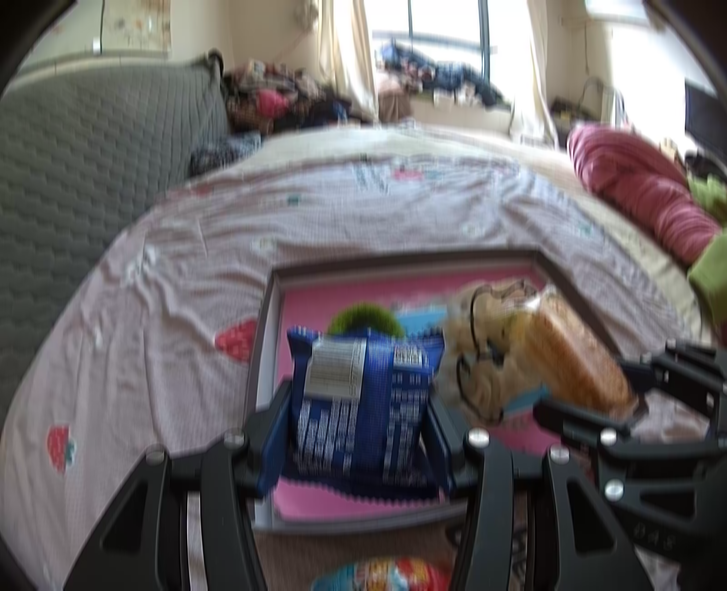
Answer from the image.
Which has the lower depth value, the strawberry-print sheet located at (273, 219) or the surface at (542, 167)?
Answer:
The strawberry-print sheet located at (273, 219).
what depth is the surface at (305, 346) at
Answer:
Approximately 11.6 cm.
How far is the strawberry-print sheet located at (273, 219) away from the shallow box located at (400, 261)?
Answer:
Approximately 21.6 cm.
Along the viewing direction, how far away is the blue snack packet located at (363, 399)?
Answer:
Approximately 10.0 cm.
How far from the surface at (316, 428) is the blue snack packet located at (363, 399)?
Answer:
Approximately 2.0 cm.
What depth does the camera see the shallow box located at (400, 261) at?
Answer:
Approximately 27.9 cm.
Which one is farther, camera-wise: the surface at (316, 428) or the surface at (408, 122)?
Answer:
The surface at (408, 122).
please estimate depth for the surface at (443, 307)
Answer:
Approximately 25.6 cm.
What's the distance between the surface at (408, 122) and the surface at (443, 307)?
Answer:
Approximately 210.8 cm.
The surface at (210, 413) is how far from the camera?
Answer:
Approximately 18.9 cm.
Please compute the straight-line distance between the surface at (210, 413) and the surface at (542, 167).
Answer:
Approximately 107.0 cm.
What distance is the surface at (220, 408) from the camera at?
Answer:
Approximately 19.3 cm.
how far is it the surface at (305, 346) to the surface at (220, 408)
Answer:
Approximately 13.1 cm.
